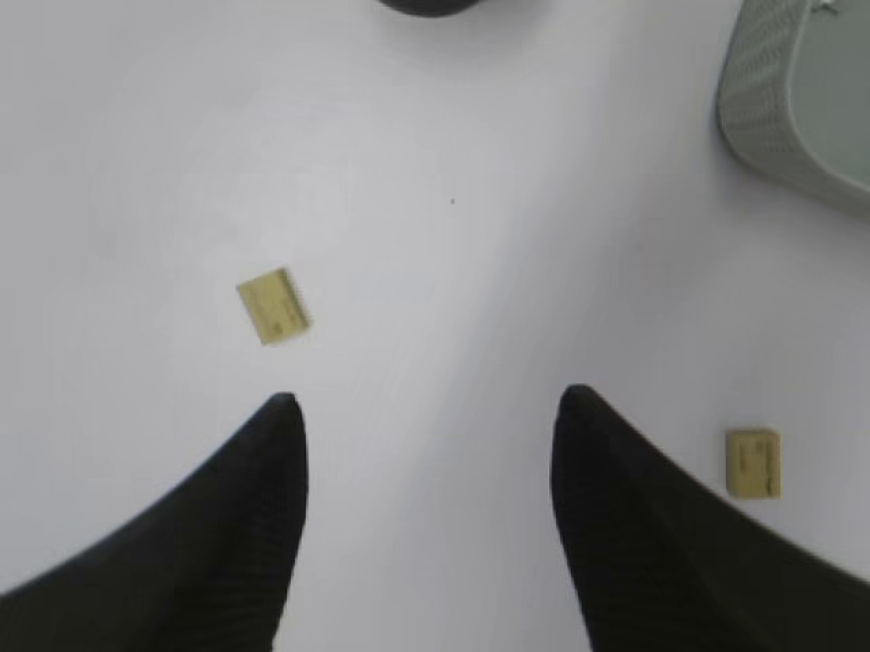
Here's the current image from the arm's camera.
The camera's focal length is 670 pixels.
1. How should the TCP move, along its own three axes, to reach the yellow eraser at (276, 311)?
Left by 6.9 cm / down by 6.1 cm / forward by 18.4 cm.
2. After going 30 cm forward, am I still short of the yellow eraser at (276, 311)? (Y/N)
N.
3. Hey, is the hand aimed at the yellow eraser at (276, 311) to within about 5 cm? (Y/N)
N.
